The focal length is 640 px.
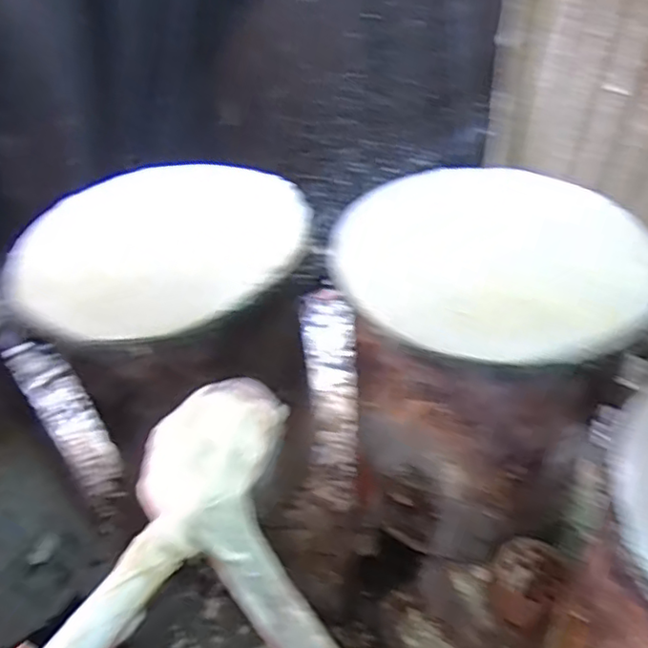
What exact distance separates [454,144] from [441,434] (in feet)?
3.65

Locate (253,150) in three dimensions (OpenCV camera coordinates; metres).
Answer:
(-0.198, -0.486, 1.805)

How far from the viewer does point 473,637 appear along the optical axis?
98.5 cm

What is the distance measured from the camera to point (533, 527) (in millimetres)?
968

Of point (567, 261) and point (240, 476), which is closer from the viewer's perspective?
point (240, 476)

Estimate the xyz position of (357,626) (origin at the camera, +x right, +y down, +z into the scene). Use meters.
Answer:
(0.066, 0.593, 1.229)

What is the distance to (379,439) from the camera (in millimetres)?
880

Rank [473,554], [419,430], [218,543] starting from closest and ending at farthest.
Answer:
1. [218,543]
2. [419,430]
3. [473,554]

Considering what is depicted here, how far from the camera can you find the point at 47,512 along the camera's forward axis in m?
0.90

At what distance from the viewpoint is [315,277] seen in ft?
2.93

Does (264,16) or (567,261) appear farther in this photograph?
(264,16)

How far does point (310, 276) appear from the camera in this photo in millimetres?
890

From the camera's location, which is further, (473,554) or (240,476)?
(473,554)

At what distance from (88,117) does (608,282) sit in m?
1.43

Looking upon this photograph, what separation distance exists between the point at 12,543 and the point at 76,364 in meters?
0.29

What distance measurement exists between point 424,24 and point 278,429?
142.3cm

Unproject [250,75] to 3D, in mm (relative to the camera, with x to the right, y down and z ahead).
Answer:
(-190, -638, 1665)

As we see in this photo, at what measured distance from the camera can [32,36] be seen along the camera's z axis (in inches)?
59.68

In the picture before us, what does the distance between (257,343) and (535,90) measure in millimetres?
768

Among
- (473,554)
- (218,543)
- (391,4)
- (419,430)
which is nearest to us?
(218,543)

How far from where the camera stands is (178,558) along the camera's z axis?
0.30 metres

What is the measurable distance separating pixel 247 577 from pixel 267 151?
63.26 inches

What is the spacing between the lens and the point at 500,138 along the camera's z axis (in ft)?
4.42
